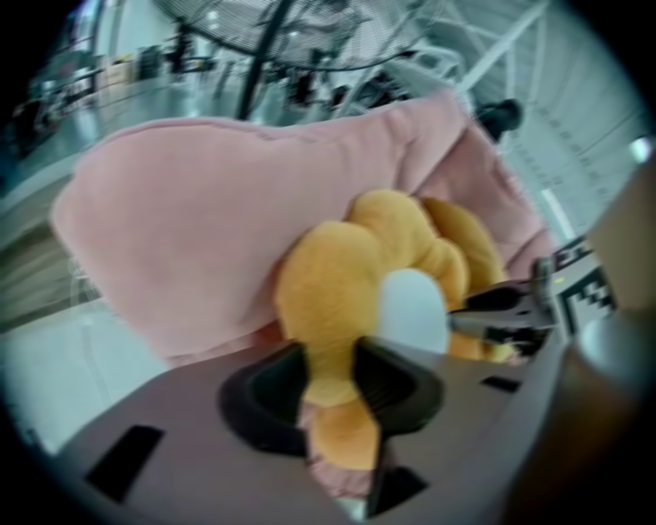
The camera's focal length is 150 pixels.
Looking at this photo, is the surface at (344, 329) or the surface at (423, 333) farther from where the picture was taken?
It would be the surface at (423, 333).
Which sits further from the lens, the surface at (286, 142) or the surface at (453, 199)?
Farther: the surface at (453, 199)
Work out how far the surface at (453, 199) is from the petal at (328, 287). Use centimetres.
approx 41.6 cm
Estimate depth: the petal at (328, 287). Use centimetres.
9.7 cm from the camera.
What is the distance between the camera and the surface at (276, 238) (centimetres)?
That's 10.4 cm.
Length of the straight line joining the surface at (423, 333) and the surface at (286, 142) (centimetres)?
Just about 20.2 cm.
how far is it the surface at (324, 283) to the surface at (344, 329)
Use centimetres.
The distance is about 3.1 cm.
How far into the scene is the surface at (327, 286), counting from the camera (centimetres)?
The camera is 9.8 cm from the surface at (327, 286).
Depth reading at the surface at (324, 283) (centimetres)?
That's 9.8 cm.
